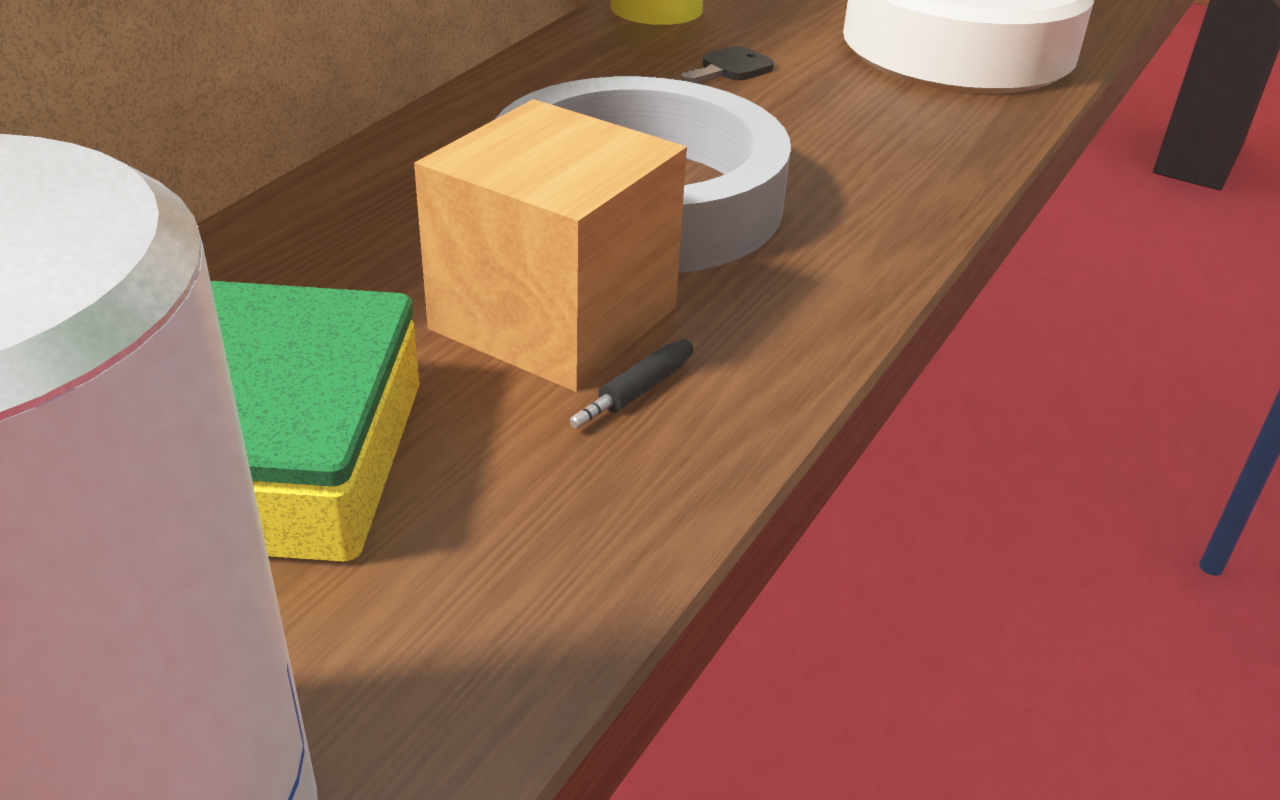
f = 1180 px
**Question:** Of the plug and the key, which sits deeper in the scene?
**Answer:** key

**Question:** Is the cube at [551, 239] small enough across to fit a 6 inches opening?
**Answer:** yes

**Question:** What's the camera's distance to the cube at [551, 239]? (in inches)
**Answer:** 11.6

